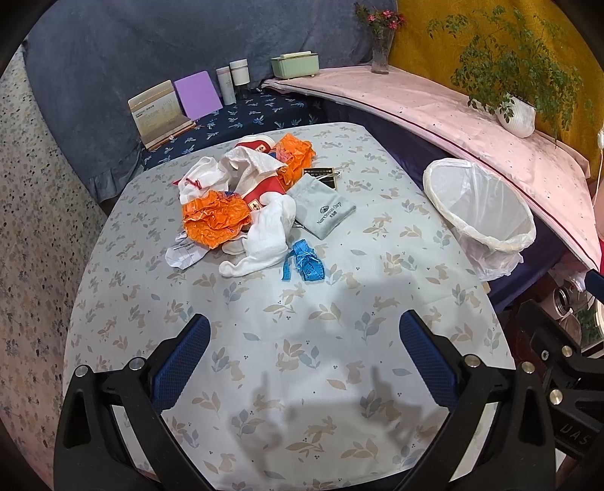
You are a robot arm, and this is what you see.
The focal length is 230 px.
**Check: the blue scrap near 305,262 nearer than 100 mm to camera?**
No

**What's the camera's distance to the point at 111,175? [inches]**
27.5 in

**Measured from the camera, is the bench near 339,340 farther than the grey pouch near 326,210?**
No

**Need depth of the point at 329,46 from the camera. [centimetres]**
89.2 cm

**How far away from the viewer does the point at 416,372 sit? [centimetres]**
18.9 cm

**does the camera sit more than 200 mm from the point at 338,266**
Yes

